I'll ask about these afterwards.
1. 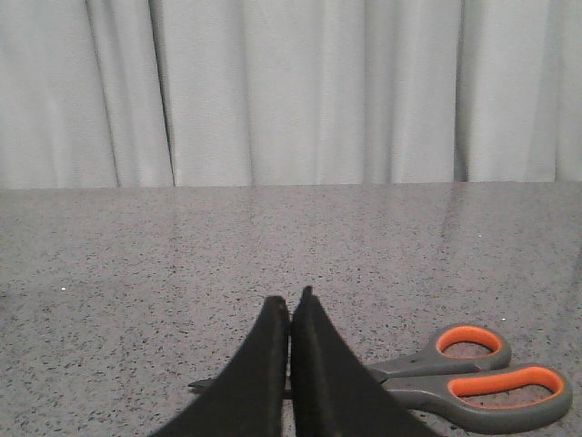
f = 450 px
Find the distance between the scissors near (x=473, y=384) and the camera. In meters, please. About 0.241 metres.
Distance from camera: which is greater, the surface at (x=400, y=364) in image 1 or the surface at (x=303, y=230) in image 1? The surface at (x=303, y=230) in image 1.
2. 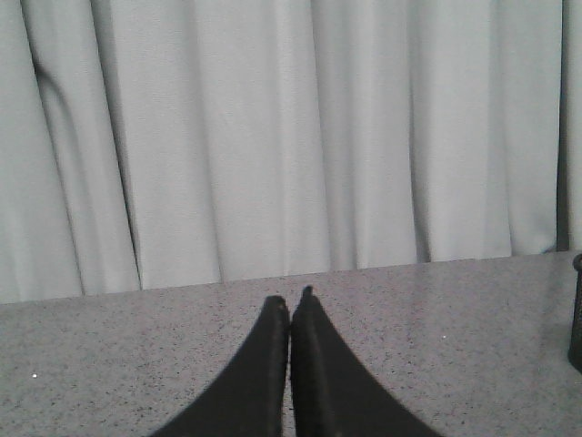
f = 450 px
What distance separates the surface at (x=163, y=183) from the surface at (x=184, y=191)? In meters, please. About 0.029 metres.
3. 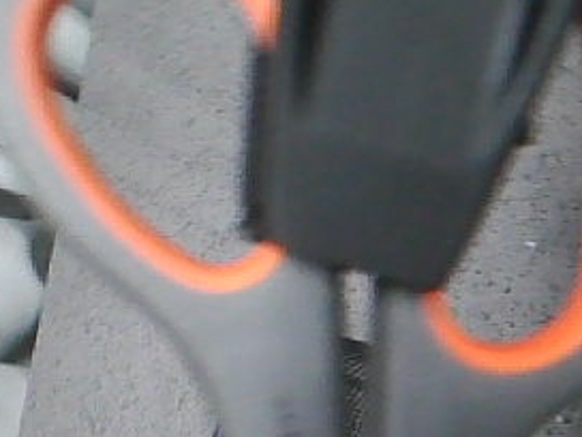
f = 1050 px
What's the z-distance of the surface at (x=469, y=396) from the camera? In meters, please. About 0.103 metres.
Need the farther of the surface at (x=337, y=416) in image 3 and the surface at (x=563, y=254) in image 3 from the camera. The surface at (x=563, y=254) in image 3.
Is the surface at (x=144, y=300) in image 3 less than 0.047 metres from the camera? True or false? False.
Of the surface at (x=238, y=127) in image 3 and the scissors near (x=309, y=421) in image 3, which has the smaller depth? The scissors near (x=309, y=421) in image 3.
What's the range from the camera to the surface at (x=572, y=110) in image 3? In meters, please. About 0.458 metres.
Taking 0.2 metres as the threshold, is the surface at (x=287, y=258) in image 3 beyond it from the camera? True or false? False.
